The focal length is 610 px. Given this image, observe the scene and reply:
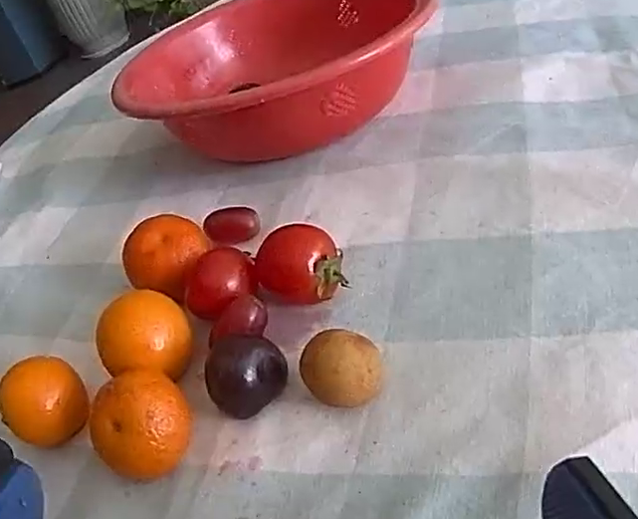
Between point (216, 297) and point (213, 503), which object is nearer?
point (213, 503)

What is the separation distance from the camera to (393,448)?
18.8 cm

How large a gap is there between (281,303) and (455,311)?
0.240ft

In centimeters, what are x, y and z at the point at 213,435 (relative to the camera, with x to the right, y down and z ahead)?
(-3.8, 6.4, 21.3)

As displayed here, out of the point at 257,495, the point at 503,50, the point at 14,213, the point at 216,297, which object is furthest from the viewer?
the point at 14,213

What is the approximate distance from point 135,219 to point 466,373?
0.710 feet

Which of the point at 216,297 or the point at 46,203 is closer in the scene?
the point at 216,297

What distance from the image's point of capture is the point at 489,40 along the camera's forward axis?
1.240 feet

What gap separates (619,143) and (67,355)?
28.1 cm

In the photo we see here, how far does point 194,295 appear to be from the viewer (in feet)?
0.791

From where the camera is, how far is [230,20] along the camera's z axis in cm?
40.9

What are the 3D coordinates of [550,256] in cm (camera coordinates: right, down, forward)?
(9.1, -0.2, 22.7)

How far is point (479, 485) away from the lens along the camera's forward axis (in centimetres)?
16.8

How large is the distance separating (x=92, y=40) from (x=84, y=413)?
242.5 centimetres

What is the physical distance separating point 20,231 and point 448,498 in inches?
12.67

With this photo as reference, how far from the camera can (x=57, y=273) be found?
1.058ft

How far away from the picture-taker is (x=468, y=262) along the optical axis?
0.784 ft

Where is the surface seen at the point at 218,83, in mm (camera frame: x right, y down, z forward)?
(-69, -123, 409)

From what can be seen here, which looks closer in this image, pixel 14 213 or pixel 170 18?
pixel 14 213

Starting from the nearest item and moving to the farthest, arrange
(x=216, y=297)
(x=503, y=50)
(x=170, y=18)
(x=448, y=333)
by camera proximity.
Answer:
(x=448, y=333) < (x=216, y=297) < (x=503, y=50) < (x=170, y=18)

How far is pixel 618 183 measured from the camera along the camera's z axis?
9.57 inches

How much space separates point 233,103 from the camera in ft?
0.877

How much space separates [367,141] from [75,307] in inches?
6.92
